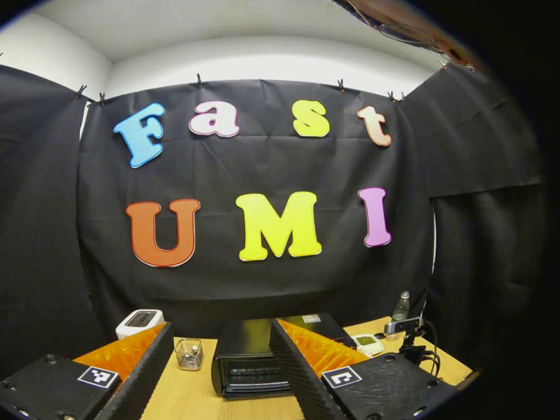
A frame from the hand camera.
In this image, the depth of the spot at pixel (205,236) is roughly 751 mm.
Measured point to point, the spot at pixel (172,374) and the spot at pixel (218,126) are 1042 mm apart.
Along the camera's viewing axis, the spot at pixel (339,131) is 972 mm out.
